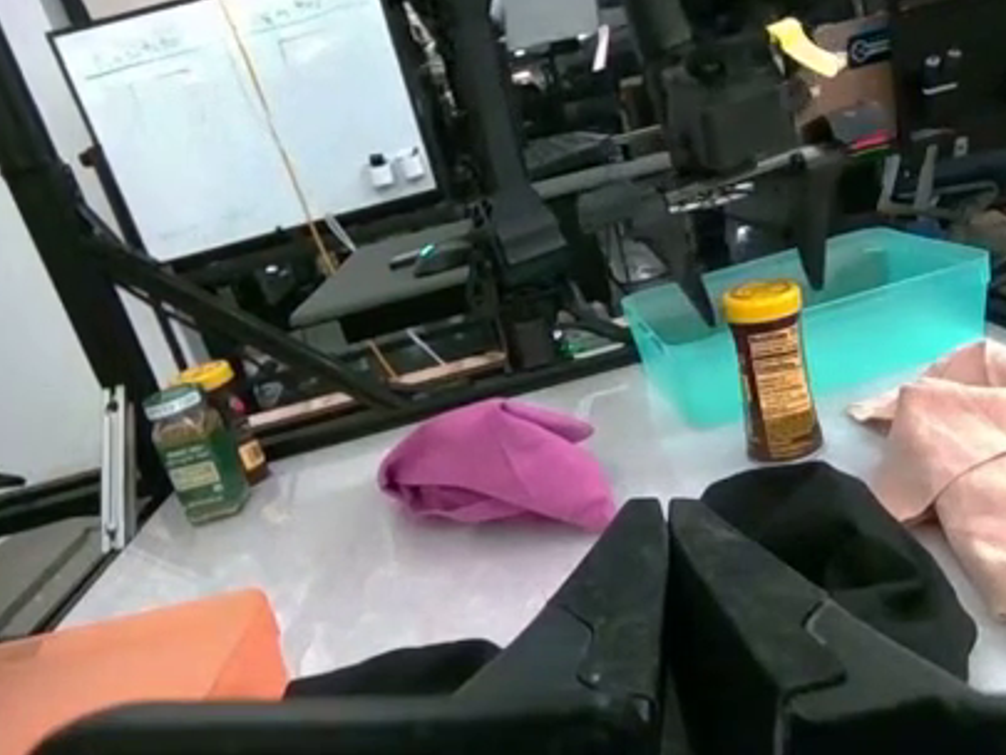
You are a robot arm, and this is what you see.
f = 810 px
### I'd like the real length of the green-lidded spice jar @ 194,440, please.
I'd guess 109 millimetres.

